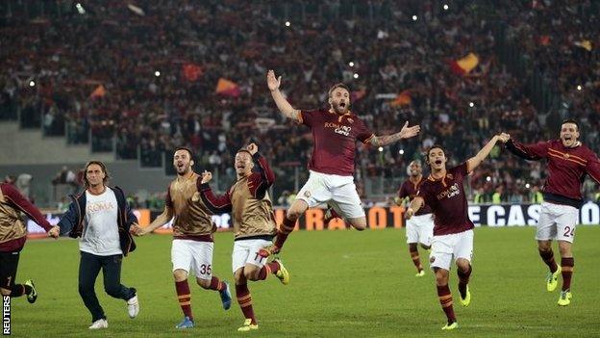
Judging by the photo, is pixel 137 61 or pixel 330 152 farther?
pixel 137 61

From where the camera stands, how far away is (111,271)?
16125 mm

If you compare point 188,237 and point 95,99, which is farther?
point 95,99

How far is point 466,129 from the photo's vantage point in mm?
50719

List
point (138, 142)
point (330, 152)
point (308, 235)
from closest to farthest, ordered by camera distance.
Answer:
point (330, 152)
point (308, 235)
point (138, 142)

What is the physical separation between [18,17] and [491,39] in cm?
2267

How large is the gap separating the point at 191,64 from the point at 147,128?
6160 millimetres

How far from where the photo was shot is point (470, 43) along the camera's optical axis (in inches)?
2301

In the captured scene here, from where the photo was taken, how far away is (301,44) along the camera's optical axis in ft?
191

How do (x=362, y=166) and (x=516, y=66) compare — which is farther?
(x=516, y=66)

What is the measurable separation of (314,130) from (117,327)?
3.85m

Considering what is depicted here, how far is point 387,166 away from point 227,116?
8305 mm

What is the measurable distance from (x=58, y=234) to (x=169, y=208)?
6.18 feet

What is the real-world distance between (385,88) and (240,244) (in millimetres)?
38933

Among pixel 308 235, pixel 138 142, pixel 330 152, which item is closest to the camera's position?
pixel 330 152

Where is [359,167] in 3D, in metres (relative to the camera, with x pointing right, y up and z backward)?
(2.33, 0.08, -47.53)

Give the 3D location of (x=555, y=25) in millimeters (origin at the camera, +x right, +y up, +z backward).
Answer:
(12542, 7039, -59188)

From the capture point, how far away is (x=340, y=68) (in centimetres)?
5588

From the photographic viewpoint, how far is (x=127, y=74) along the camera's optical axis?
176ft

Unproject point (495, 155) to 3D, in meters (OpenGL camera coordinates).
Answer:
(7.95, 0.55, -48.97)

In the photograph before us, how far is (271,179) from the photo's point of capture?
15852 millimetres

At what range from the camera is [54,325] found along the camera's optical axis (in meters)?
17.3

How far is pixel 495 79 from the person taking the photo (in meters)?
56.0
